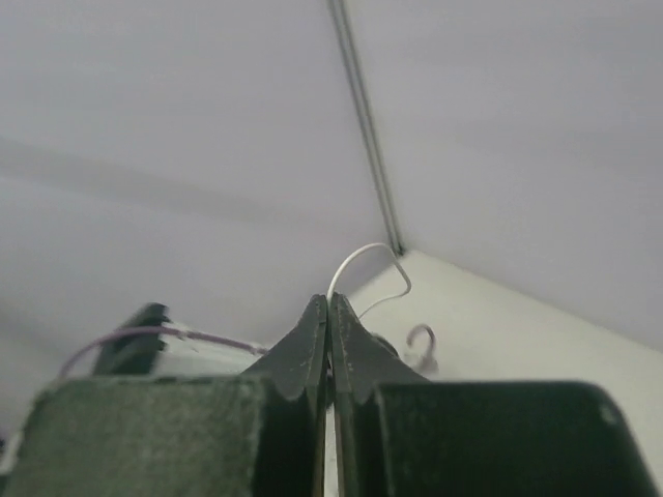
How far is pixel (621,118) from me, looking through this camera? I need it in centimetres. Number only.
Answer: 56.4
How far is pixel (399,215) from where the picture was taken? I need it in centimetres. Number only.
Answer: 113.4
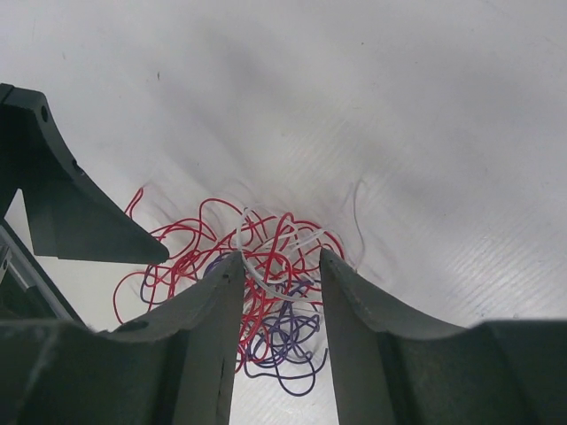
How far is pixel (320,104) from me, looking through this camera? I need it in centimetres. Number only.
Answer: 25.3
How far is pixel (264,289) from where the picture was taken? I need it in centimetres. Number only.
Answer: 27.9
